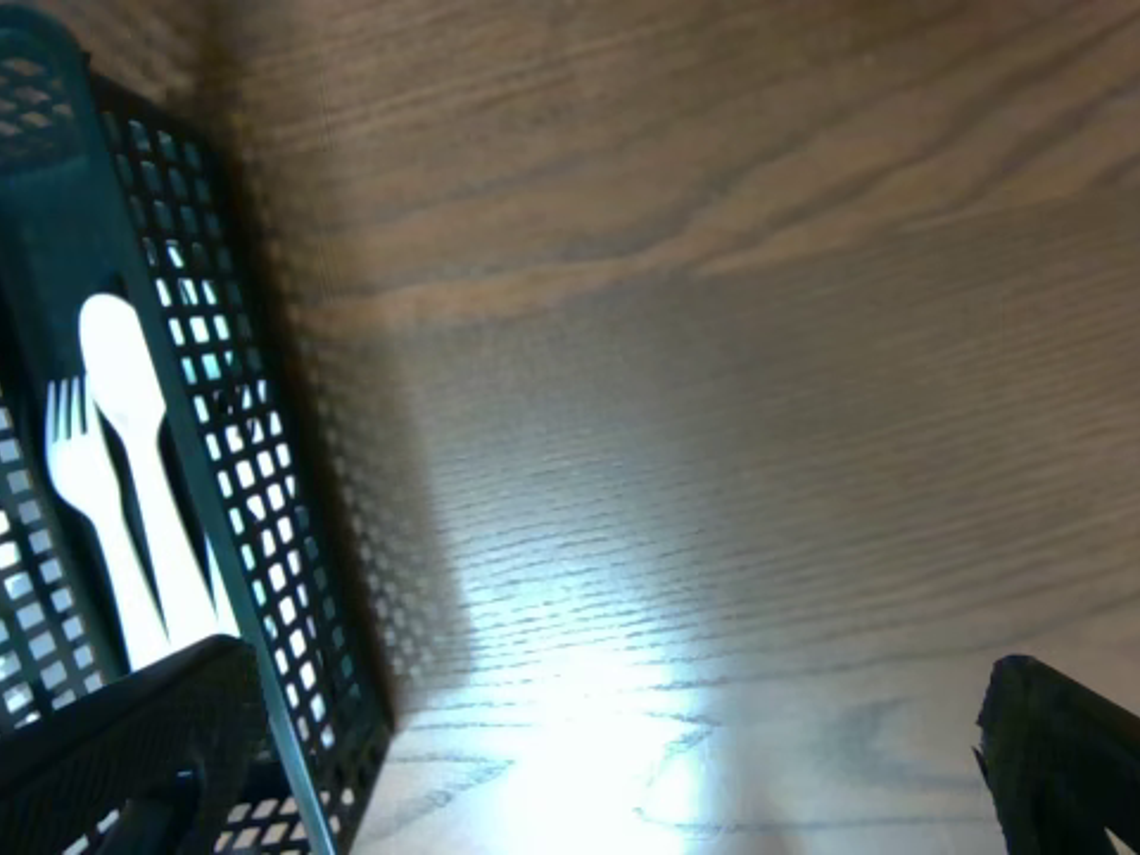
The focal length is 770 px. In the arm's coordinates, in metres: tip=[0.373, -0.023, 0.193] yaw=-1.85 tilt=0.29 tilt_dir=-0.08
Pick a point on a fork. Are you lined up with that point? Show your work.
Fork: pixel (81, 466)
Going straight down, the gripper lands at: (647, 436)
Gap right in the picture ≈ -0.223 m
Gap up in the picture ≈ -0.015 m
Picture right, in the arm's axes = (cos(yaw), sin(yaw)) = (cos(-1.85), sin(-1.85)) = (-0.276, -0.961)
Picture up, in the arm's axes = (-sin(yaw), cos(yaw)) = (0.961, -0.276)
Move = gap right × picture right + gap up × picture up = -0.223 × (-0.276, -0.961) + (-0.015) × (0.961, -0.276) = (0.047, 0.218) m
New position = tip + move = (0.373, -0.023) + (0.047, 0.218) = (0.420, 0.195) m
Length of the move = √(0.047² + 0.218²) = 0.223 m
Lined up (within 0.02 m)? 0.223 ≥ 0.02, so no
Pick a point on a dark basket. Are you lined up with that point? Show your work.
Dark basket: pixel (48, 193)
Going straight down, the gripper lands at: (647, 436)
Gap right in the picture ≈ -0.230 m
Gap up in the picture ≈ 0.091 m
Picture right, in the arm's axes = (cos(yaw), sin(yaw)) = (cos(-1.85), sin(-1.85)) = (-0.276, -0.961)
Picture up, in the arm's axes = (-sin(yaw), cos(yaw)) = (0.961, -0.276)
Move = gap right × picture right + gap up × picture up = -0.230 × (-0.276, -0.961) + 0.091 × (0.961, -0.276) = (0.151, 0.196) m
New position = tip + move = (0.373, -0.023) + (0.151, 0.196) = (0.524, 0.173) m
Length of the move = √(0.151² + 0.196²) = 0.247 m
Lined up (within 0.02 m)? 0.247 ≥ 0.02, so no
